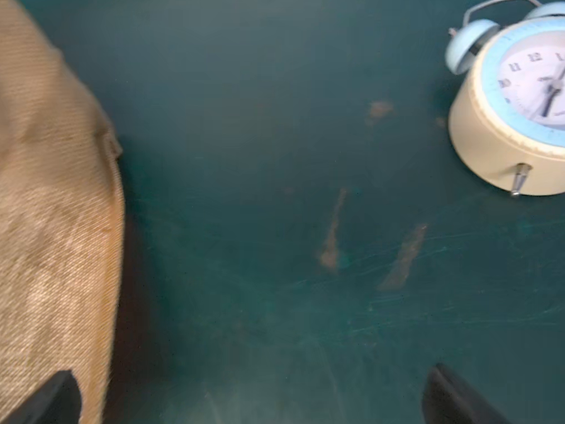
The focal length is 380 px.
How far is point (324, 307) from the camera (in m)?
0.23
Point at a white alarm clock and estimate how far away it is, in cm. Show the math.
Location: (557, 101)
Edges: (549, 3), (558, 192)
Size in pixels = sqrt((558 - 549)^2 + (192 - 3)^2) = 189 px
Actual size ≈ 10.4 cm
Distance from the camera = focal length * actual size / size in pixels = 380 * 10.4 / 189 = 20.9 cm
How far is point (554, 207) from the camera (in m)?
0.22
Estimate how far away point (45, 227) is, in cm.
21.1
